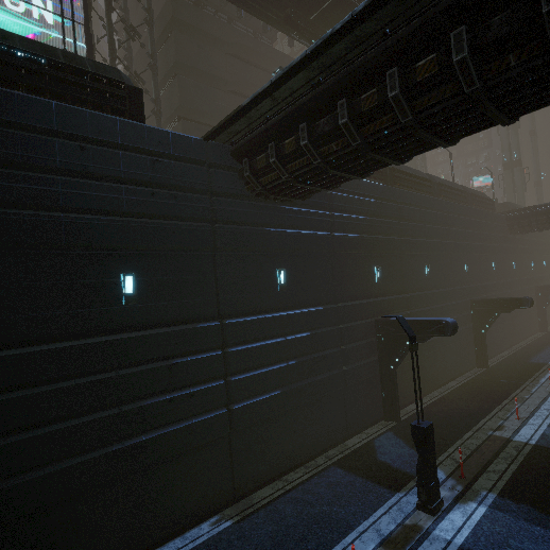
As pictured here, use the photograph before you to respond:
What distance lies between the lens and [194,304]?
1069cm

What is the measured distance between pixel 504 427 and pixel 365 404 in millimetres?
5821

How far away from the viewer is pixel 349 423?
1498 centimetres

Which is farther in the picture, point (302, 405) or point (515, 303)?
point (515, 303)

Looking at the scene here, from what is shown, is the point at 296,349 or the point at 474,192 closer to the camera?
the point at 296,349

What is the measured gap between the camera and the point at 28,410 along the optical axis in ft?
24.8

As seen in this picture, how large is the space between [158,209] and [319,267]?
7.20m

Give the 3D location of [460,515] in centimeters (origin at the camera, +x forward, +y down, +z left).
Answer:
(930, 676, -520)

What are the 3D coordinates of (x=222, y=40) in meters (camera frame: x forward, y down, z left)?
(25.92, -17.38, 3.91)

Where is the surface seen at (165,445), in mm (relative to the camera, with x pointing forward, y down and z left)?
(9422, 4816, 3098)

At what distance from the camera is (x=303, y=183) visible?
36.2ft

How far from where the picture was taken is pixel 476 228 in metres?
26.5

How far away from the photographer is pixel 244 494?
1121cm

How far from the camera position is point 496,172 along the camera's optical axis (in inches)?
2635

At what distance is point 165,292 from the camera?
1011 centimetres

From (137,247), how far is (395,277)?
13.8 metres

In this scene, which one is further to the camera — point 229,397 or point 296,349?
point 296,349

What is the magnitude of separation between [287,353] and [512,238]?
3021 centimetres

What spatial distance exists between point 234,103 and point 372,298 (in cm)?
1835

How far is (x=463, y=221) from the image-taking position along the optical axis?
24.9 meters

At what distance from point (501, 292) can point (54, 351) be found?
107 feet

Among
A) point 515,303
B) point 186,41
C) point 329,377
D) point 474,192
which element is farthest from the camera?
point 474,192

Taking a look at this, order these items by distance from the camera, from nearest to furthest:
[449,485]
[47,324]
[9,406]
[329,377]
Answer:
1. [9,406]
2. [47,324]
3. [449,485]
4. [329,377]
